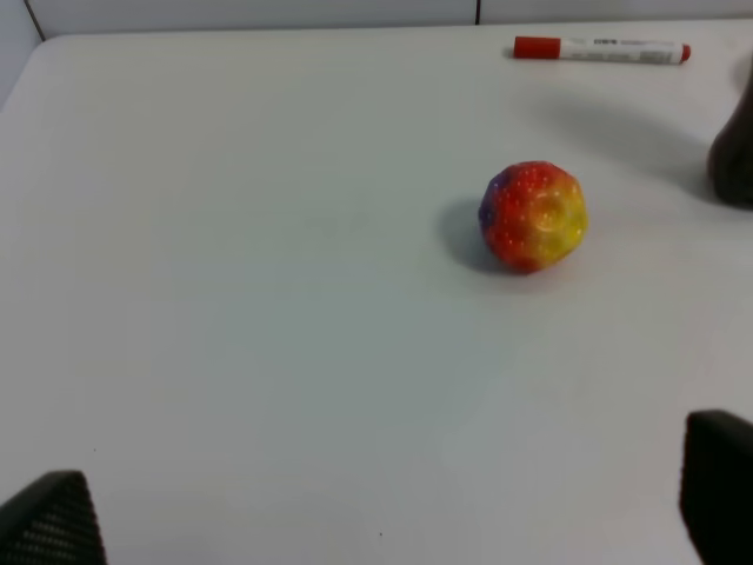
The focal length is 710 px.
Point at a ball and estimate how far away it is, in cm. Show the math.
Location: (532, 217)
Edges: (518, 163), (548, 266)
Span in pixels = √((548 - 518)² + (266 - 163)²) = 107 px
Physical span ≈ 6.6 cm
Distance from the camera = focal length × physical span / span in pixels = 710 × 6.6 / 107 = 43.8 cm
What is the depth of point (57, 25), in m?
0.659
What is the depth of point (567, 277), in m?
0.462
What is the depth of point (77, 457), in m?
0.388
